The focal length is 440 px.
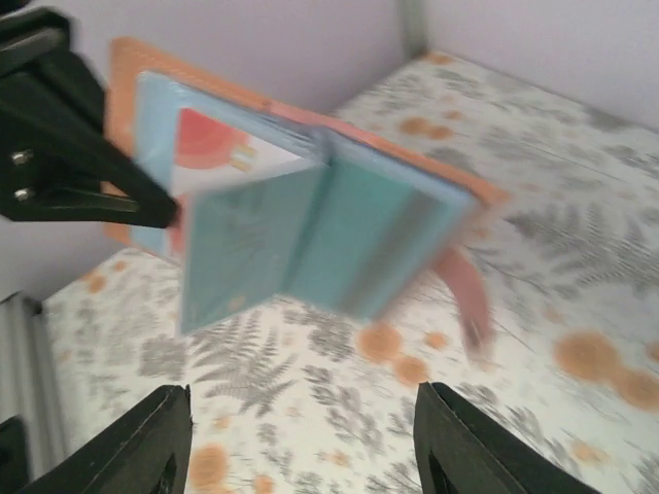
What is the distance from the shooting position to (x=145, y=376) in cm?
46.9

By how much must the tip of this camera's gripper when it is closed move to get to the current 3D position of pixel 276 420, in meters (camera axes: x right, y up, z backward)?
(-0.045, -0.126, -0.309)

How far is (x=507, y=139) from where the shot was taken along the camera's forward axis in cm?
55.7

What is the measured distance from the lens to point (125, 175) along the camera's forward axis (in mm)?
175

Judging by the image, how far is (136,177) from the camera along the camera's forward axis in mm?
177

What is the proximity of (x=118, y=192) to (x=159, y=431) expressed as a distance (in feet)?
0.467

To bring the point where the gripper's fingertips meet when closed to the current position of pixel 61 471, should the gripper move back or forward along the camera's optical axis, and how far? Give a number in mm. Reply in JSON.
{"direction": "back", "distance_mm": 39}

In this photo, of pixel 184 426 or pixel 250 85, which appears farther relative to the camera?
pixel 250 85

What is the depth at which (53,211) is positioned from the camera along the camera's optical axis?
7.35 inches

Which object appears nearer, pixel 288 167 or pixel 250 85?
pixel 288 167

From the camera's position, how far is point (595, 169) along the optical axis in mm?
494

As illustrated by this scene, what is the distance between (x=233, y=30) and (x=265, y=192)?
0.488 meters

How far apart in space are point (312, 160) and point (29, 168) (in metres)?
0.119

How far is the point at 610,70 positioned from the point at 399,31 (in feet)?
1.071

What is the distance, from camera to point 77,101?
174mm

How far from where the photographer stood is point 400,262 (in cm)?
20.1

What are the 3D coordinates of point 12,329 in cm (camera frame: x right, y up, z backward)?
(-42.7, -11.2, -56.1)

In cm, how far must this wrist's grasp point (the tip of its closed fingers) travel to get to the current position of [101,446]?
4.3

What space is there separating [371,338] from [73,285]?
16.87 inches

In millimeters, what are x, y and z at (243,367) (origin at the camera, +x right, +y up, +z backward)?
(-88, -124, -446)

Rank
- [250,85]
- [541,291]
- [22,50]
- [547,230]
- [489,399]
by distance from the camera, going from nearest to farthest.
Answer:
[22,50]
[489,399]
[541,291]
[547,230]
[250,85]

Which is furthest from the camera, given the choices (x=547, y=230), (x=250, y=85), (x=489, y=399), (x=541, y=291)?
(x=250, y=85)

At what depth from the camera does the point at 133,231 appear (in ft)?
0.673

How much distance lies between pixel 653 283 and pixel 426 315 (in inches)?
7.63

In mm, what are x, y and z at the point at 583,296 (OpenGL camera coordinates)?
(226, -45, -409)

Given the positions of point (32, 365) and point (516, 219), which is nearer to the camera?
point (516, 219)

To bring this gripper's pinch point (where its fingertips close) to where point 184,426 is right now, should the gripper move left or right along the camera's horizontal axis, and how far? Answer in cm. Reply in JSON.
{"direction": "left", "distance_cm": 2.6}
